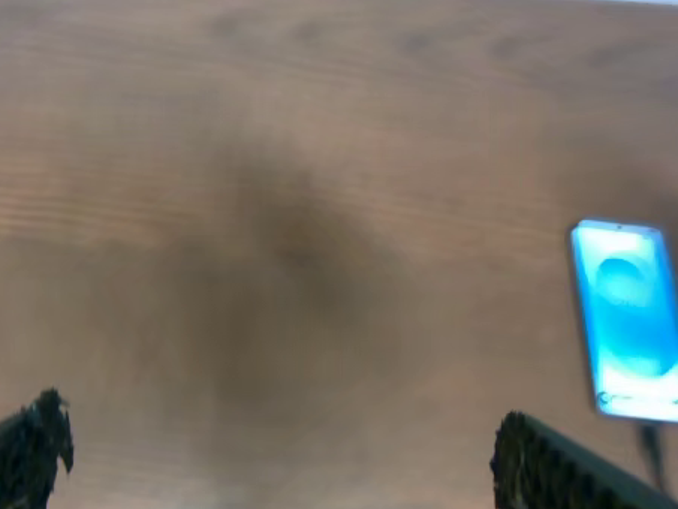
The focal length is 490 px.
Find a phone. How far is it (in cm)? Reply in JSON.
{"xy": [647, 389], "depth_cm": 35.4}
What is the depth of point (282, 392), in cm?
34.3
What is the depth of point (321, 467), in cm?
32.4
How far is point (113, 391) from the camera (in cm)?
33.6
